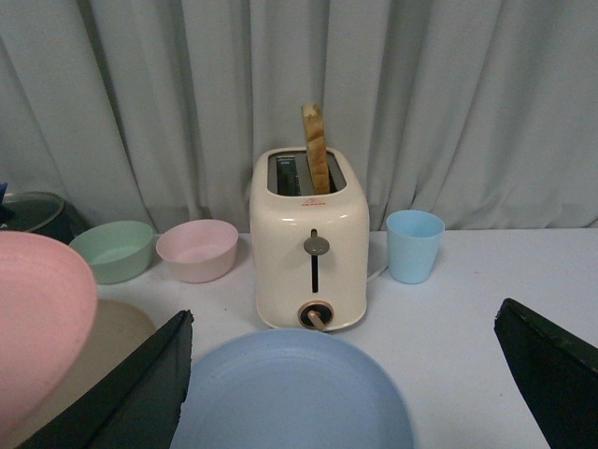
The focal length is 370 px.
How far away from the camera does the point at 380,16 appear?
438mm

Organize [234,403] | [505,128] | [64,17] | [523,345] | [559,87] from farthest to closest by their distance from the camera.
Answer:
[505,128] > [559,87] > [64,17] > [234,403] > [523,345]

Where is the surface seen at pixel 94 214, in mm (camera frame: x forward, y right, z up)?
(610, -337, 24)

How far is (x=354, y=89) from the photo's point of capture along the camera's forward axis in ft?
1.597

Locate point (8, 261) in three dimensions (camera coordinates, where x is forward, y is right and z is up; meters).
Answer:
(0.328, -0.259, -0.029)

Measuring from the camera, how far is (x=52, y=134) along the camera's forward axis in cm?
51.9

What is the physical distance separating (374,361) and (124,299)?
1.144 ft

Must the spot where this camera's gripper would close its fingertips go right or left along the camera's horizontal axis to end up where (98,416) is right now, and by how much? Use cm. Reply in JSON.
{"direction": "left", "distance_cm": 4.5}

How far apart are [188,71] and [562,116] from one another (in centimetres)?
52.3

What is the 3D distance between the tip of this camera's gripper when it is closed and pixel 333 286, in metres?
0.305

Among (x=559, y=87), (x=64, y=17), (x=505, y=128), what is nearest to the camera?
(x=64, y=17)

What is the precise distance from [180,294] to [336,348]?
241mm

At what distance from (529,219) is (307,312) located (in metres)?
0.462

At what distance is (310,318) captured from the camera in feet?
1.326

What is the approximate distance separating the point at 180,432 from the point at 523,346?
1.091 ft

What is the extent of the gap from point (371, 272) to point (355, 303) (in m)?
0.133

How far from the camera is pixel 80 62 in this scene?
1.546ft

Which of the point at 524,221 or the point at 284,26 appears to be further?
the point at 524,221

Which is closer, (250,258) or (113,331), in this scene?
(113,331)

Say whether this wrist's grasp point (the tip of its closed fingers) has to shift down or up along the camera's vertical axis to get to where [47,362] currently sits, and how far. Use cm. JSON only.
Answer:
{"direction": "down", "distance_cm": 7.8}

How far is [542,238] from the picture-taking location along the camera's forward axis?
0.624 metres

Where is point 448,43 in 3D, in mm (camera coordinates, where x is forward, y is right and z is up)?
(458, 186, 230)

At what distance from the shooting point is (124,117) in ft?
1.731

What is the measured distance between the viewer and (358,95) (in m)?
0.491

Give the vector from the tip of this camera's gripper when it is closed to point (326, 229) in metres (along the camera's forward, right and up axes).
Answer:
(0.268, 0.019, 0.022)

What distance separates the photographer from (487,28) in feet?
1.475
